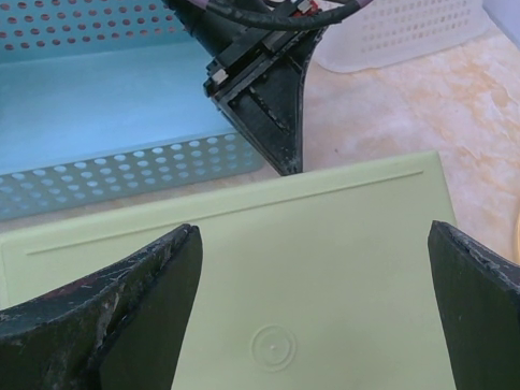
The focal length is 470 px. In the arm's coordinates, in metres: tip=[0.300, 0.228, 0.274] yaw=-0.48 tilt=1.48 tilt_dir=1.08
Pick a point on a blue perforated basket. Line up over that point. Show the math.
Blue perforated basket: pixel (49, 114)
Going straight down, the gripper lands at: (276, 363)
Offset right in the picture: about -0.239 m
Offset up in the picture: about 0.245 m
Picture right, in the arm's axes = (cos(yaw), sin(yaw)) = (cos(-0.48), sin(-0.48)) = (0.887, -0.462)
Picture up, in the arm's axes = (-sin(yaw), cos(yaw)) = (0.462, 0.887)
Move = offset right * picture right + offset up * picture up = -0.239 * (0.887, -0.462) + 0.245 * (0.462, 0.887) = (-0.099, 0.328) m
New position = tip + move = (0.300, 0.228) + (-0.099, 0.328) = (0.201, 0.556) m
Distance to move = sqrt((-0.099)^2 + 0.328^2) = 0.343 m
Lined up already (within 0.02 m)? 0.343 >= 0.02, so no
